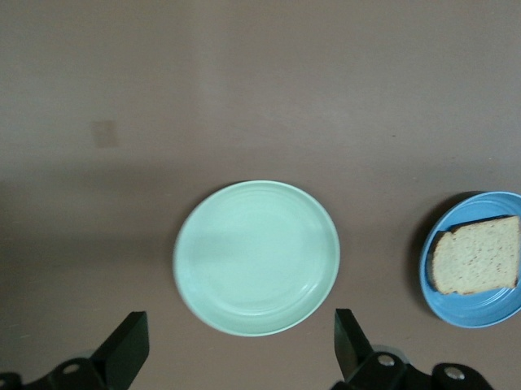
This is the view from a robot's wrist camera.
1. my fingertips and the blue plate at [472, 309], less than 270 mm apart? Write 1 for yes and 0 for no.
0
